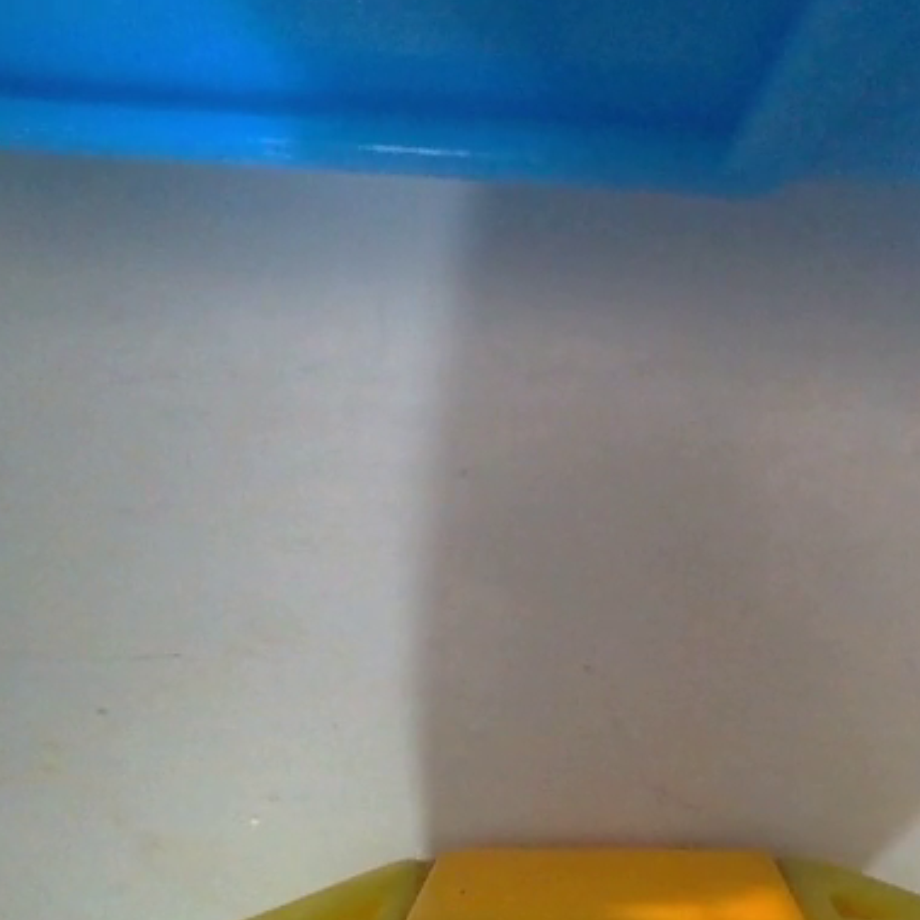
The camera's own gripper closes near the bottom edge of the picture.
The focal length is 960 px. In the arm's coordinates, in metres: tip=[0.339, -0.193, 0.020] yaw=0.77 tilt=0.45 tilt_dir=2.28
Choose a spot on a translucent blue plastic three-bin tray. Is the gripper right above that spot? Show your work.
Translucent blue plastic three-bin tray: at (345, 78)
Where the gripper would land: (608, 914)
Offset right in the picture ~ -0.017 m
Offset up in the picture ~ 0.066 m
Picture right, in the arm's axes = (cos(yaw), sin(yaw)) = (cos(0.77), sin(0.77)) = (0.718, 0.696)
Picture up, in the arm's axes = (-sin(yaw), cos(yaw)) = (-0.696, 0.718)
Move = offset right * picture right + offset up * picture up = -0.017 * (0.718, 0.696) + 0.066 * (-0.696, 0.718) = (-0.058, 0.036) m
Target = tip + move = (0.339, -0.193) + (-0.058, 0.036) = (0.281, -0.157) m
Distance to move = sqrt((-0.058)**2 + 0.036**2) = 0.068 m
Lined up (within 0.02 m)? 0.068 >= 0.02, so no
